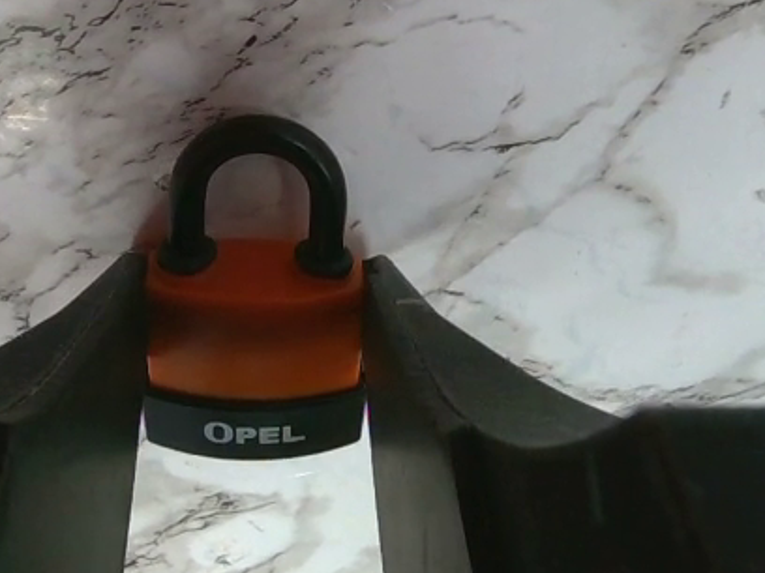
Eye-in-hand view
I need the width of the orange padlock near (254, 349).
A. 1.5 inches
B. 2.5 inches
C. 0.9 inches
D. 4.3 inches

A

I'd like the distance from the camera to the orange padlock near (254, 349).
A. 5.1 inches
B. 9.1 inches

A

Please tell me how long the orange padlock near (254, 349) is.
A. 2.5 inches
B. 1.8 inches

A

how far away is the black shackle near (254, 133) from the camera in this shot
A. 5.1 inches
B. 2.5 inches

A

